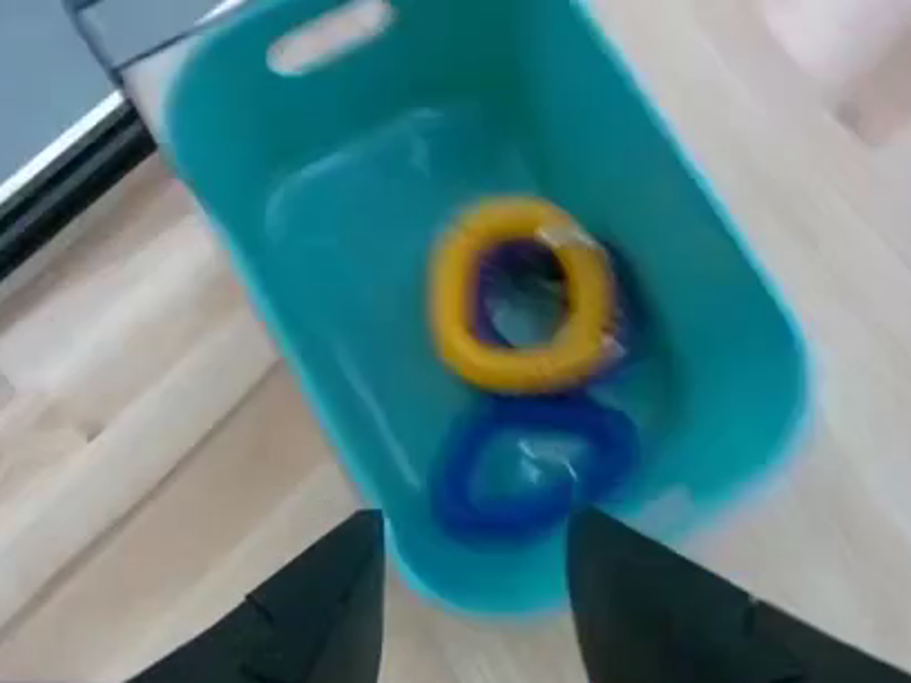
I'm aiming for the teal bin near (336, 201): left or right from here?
Left

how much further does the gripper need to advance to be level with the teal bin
164 millimetres

